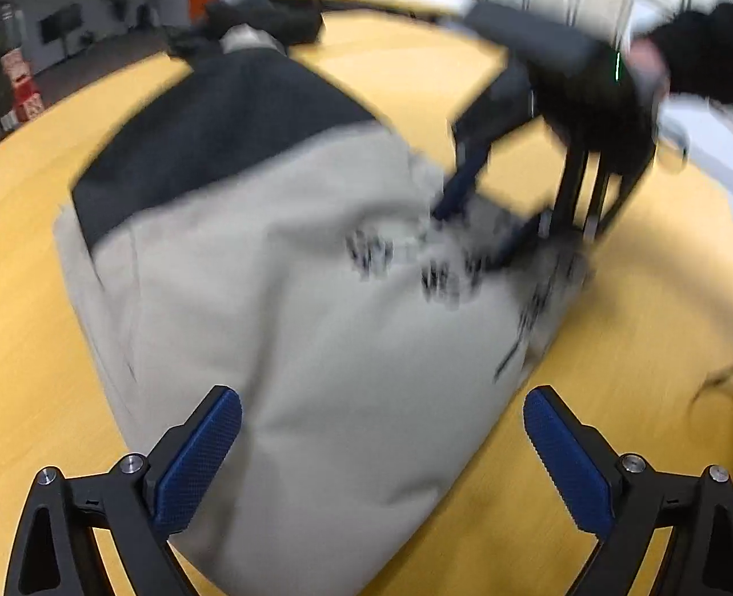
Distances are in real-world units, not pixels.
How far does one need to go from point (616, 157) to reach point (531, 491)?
0.594 feet

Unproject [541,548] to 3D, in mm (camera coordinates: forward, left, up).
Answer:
(111, -75, -112)

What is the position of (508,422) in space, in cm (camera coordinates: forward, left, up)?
(14.8, -6.6, -5.9)

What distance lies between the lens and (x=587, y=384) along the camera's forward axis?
160 mm

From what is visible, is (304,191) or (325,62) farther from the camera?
(325,62)

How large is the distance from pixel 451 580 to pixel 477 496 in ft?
0.130

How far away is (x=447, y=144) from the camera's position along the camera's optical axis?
0.965 ft

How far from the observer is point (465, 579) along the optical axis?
10.4cm

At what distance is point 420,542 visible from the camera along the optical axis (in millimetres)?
116

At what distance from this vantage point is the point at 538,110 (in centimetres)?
15.5

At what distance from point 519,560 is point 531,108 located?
0.223 m

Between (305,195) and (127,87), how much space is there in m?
0.509

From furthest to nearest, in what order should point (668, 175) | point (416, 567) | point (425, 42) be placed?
point (425, 42) > point (668, 175) > point (416, 567)

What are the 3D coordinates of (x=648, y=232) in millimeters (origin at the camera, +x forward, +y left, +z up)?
(254, -271, 62)

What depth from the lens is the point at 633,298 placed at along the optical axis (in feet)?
0.657

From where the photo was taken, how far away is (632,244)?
0.239 metres

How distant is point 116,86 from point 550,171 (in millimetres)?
678

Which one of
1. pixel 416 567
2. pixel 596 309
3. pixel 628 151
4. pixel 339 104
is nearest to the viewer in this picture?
pixel 416 567

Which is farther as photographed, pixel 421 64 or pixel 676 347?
pixel 421 64

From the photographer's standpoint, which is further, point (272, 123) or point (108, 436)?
point (272, 123)

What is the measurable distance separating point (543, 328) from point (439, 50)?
604 millimetres

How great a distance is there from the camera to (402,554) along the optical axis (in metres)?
0.112

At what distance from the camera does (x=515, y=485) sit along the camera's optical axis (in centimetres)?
13.0
